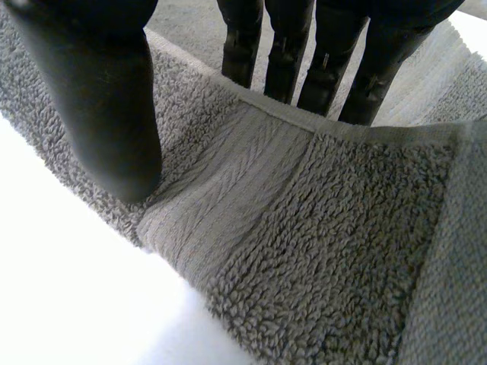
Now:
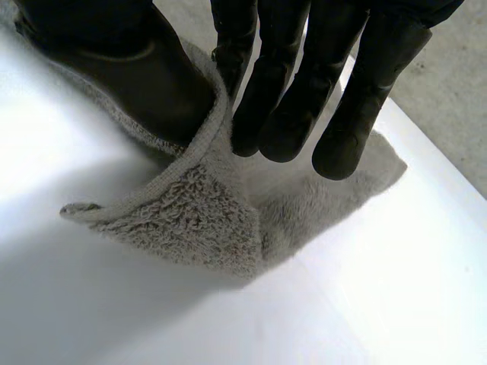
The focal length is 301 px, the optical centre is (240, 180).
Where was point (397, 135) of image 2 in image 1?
out of view
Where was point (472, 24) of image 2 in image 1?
out of view
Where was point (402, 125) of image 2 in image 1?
out of view
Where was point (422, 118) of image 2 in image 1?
out of view
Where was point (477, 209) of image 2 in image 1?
out of view
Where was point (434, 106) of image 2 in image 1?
out of view
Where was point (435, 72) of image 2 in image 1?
out of view
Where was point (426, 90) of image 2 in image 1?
out of view
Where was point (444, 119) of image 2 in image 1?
out of view
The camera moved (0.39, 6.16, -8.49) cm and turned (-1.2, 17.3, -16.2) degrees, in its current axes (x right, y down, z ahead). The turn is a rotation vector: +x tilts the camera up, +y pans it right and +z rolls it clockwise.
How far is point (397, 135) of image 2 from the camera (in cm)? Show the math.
Match in image 1: out of view, so can't triangulate
Depth by eye ≈ 53.2 cm
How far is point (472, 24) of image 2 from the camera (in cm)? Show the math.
Match in image 1: out of view, so can't triangulate
Depth by eye ≈ 51.5 cm
